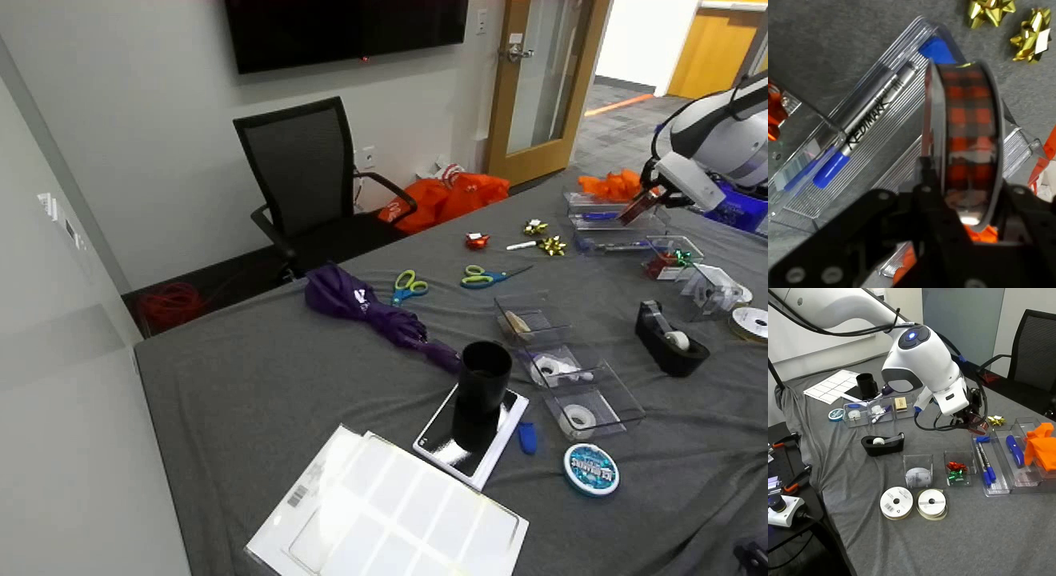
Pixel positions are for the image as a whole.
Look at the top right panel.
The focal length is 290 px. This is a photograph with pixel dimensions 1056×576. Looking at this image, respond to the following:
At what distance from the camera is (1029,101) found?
480mm

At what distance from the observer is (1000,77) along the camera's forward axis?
40.8 cm

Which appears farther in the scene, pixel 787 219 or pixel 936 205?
pixel 787 219

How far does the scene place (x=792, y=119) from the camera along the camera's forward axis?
0.901ft

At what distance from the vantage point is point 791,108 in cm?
26.9

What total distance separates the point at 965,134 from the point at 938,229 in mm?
56

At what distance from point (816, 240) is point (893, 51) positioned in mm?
243

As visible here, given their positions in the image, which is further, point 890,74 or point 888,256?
point 890,74

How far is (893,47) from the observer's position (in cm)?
29.8

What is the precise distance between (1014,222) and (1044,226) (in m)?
0.02

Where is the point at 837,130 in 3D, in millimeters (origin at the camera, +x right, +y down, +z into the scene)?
(-60, -11, 233)

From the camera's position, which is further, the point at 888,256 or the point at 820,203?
the point at 820,203

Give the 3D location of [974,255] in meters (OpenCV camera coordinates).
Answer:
(0.017, 0.030, 0.080)

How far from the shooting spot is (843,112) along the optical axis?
0.30 m

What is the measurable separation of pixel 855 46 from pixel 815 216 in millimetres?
210

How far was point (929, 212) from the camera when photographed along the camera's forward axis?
10.2 centimetres

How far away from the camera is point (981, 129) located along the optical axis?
0.449 feet
